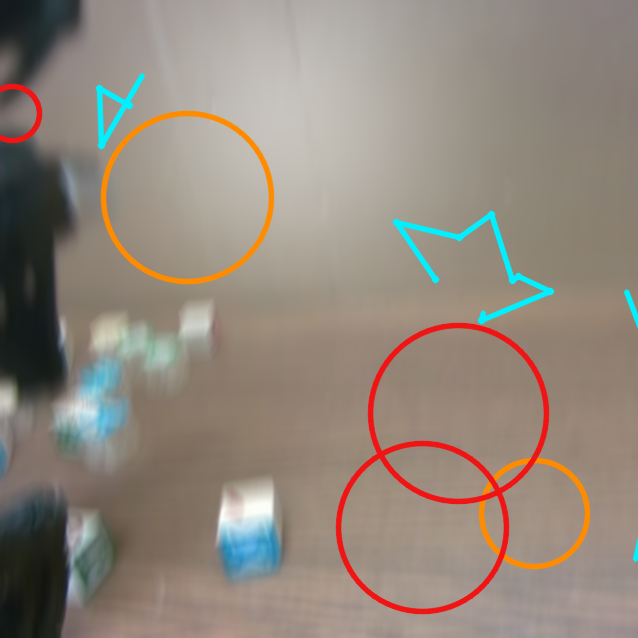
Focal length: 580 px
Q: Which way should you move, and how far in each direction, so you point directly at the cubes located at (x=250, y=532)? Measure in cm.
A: Needs 6.9 cm to the left and 16.6 cm down to point at the cubes located at (x=250, y=532).
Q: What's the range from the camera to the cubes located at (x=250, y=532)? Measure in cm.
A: 31.3 cm.
